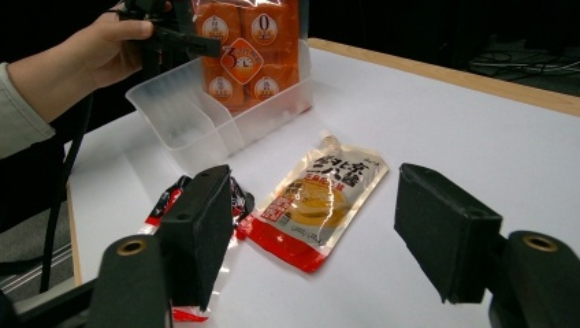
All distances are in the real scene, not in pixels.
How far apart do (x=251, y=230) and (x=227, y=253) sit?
30 mm

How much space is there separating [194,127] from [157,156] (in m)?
0.071

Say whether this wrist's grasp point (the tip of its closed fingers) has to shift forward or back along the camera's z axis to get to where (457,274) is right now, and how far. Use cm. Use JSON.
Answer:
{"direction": "back", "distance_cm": 4.1}

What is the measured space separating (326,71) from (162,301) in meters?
0.525

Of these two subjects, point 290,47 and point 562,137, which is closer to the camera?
point 562,137

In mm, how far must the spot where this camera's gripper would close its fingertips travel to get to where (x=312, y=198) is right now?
180

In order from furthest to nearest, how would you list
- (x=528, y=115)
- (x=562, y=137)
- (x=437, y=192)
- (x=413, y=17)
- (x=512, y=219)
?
1. (x=413, y=17)
2. (x=528, y=115)
3. (x=562, y=137)
4. (x=512, y=219)
5. (x=437, y=192)

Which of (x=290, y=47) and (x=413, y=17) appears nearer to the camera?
(x=290, y=47)

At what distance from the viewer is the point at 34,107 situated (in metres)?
0.374

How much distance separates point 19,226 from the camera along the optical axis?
1.500 metres

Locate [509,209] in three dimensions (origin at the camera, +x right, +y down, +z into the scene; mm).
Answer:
(189, 39, 253)

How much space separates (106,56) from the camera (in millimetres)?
391

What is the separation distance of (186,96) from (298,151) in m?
0.206

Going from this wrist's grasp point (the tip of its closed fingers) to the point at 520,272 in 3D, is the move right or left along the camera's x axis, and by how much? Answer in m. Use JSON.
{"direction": "right", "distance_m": 0.036}

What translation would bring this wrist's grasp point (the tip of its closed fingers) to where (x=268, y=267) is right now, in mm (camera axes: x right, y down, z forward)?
(-27, 84, 149)

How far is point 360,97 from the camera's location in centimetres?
44.0

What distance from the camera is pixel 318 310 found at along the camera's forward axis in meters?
0.225

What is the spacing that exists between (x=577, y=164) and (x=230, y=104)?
401 mm

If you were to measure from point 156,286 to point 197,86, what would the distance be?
17.54 inches

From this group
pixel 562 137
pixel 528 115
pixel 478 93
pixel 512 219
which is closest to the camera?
pixel 512 219

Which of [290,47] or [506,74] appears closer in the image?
[290,47]

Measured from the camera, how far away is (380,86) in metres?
0.453

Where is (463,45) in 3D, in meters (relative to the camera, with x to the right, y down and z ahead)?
(0.913, -0.623, 1.552)

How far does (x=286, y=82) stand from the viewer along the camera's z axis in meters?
0.425

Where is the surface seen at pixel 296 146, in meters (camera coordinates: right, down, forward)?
(0.009, -0.022, 0.384)

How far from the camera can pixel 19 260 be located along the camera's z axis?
1234 mm

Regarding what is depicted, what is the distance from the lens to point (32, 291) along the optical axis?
1.148m
